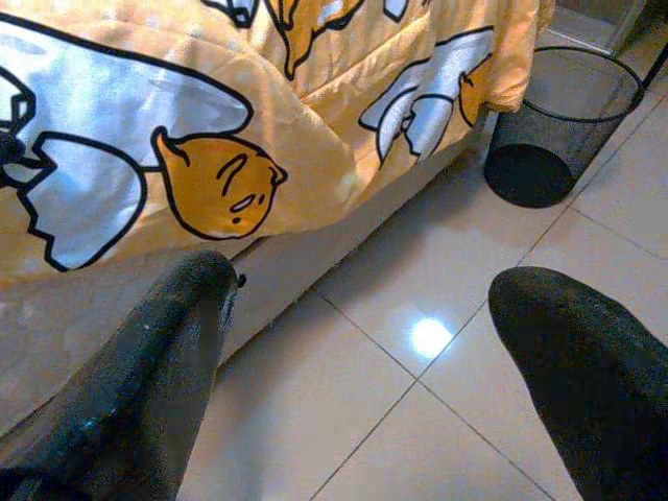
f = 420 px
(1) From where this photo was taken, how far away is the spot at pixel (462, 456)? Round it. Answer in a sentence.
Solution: From the viewpoint of this photo, the spot at pixel (462, 456) is 68 cm away.
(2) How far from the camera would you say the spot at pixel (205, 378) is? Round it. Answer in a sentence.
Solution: The scene depth at the spot at pixel (205, 378) is 9 cm.
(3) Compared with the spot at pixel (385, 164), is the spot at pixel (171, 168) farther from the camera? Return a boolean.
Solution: False
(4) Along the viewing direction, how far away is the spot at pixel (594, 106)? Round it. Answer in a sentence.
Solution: The spot at pixel (594, 106) is at a depth of 89 cm.
